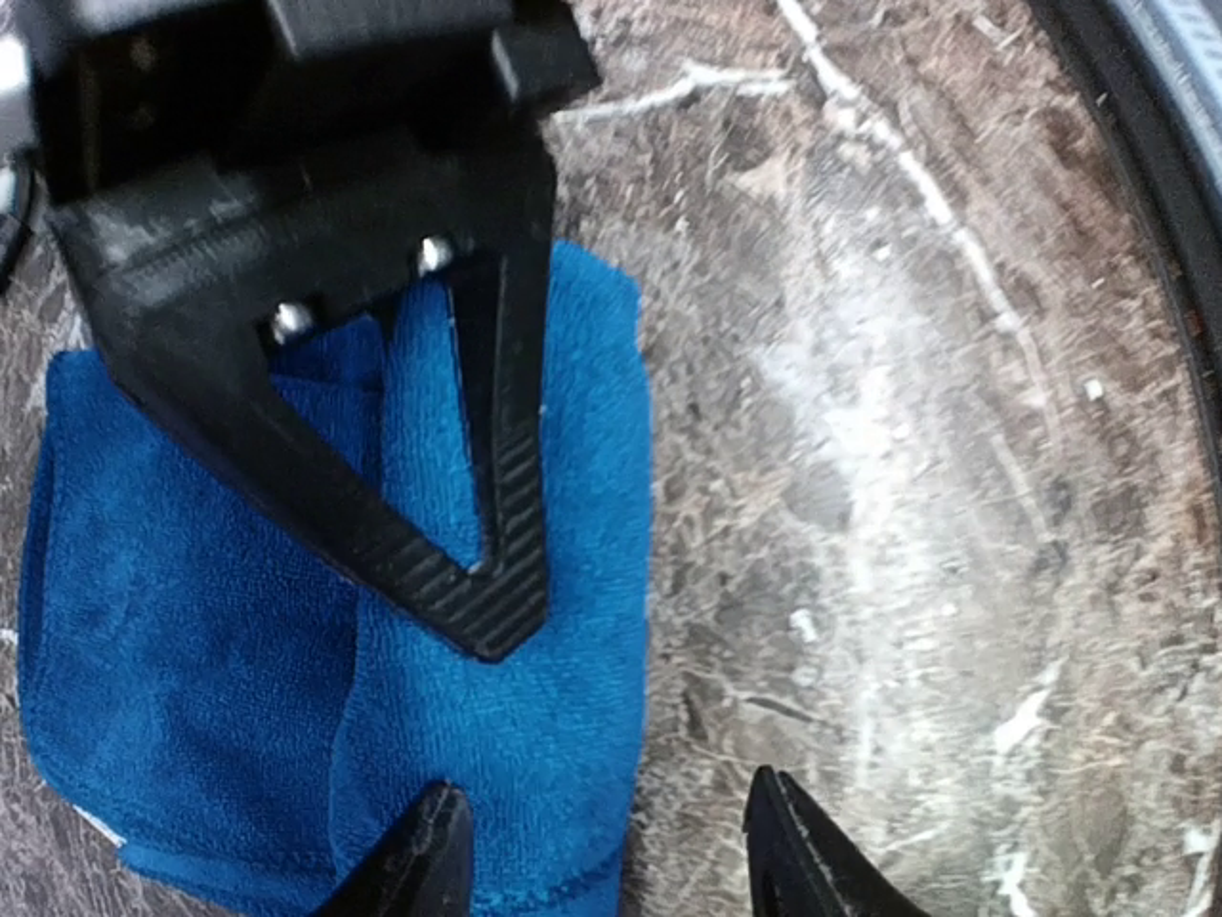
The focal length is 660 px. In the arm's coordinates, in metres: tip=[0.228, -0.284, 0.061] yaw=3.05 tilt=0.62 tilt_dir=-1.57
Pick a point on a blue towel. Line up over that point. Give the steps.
Blue towel: at (226, 702)
Going straight down, the gripper lands at: (615, 782)
Gap right in the image ≈ -0.091 m
Gap up in the image ≈ 0.007 m
Image right, in the arm's axes = (cos(yaw), sin(yaw)) = (cos(3.05), sin(3.05)) = (-0.996, 0.091)
Image up, in the arm's axes = (-sin(yaw), cos(yaw)) = (-0.091, -0.996)
Move = gap right · image right + gap up · image up = -0.091 · (-0.996, 0.091) + 0.007 · (-0.091, -0.996) = (0.090, -0.015) m
New position = tip + move = (0.228, -0.284) + (0.090, -0.015) = (0.318, -0.299) m
Distance to move = √(0.090² + (-0.015)²) = 0.091 m
Lined up before moving (within 0.02 m)? 0.091 ≥ 0.02, so no
